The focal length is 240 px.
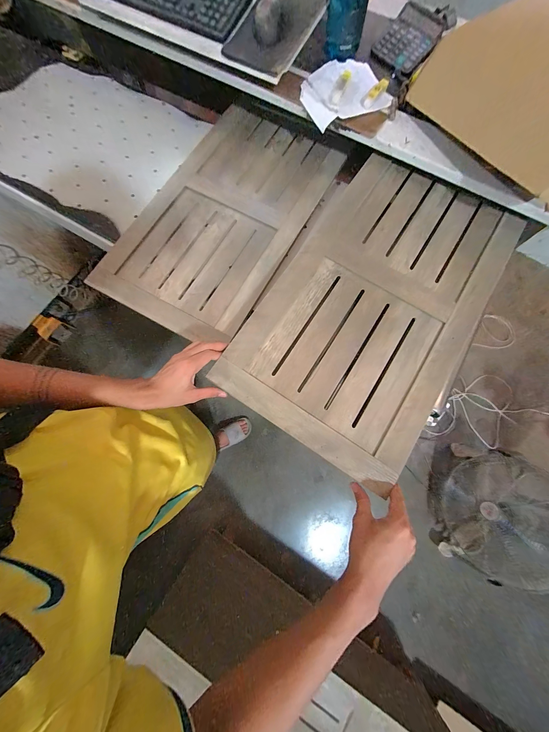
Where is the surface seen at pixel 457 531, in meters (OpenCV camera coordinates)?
(0.999, 0.905, 1.319)

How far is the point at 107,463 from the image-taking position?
0.318 meters

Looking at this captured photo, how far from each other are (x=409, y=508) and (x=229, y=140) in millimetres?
1863

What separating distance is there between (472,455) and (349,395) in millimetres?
1330

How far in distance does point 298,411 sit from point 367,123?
27.71 inches

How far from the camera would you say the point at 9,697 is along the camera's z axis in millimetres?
142

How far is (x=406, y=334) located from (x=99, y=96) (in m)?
1.134

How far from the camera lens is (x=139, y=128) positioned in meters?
0.729

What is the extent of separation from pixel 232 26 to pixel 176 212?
0.442 meters

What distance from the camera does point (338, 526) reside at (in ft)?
4.485

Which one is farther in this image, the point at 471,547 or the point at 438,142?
the point at 471,547

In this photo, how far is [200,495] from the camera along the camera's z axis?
4.608 feet

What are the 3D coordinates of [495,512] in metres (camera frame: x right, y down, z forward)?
(0.998, 0.660, 1.090)

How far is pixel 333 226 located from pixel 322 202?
17.2cm

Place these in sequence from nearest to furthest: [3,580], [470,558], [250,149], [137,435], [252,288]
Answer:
[3,580] → [137,435] → [252,288] → [250,149] → [470,558]

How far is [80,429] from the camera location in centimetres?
33.6

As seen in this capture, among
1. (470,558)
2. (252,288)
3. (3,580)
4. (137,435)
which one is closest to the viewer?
(3,580)

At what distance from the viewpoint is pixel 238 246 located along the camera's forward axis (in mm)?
609

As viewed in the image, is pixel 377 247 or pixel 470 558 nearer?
pixel 377 247

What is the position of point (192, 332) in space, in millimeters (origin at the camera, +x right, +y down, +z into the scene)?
(-186, -77, 550)

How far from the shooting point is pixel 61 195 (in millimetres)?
661

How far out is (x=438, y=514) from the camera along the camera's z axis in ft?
4.273
